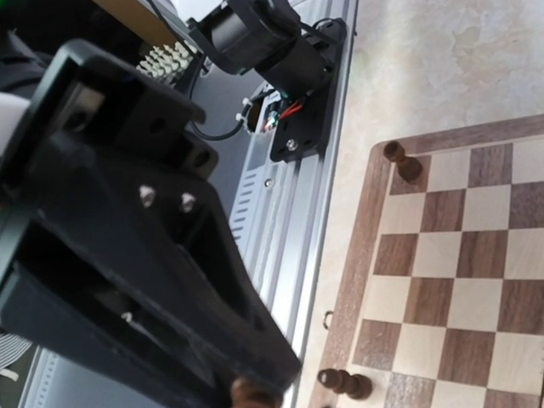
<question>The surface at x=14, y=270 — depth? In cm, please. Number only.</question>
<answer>10.9</answer>
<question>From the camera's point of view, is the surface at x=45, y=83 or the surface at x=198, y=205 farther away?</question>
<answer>surface at x=198, y=205</answer>
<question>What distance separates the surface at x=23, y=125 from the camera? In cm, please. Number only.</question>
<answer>11.4</answer>
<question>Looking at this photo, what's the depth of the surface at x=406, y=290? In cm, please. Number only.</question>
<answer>26.6</answer>
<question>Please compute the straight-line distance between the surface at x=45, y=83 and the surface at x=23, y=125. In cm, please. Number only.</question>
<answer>1.4</answer>
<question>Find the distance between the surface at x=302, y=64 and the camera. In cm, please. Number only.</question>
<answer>43.8</answer>
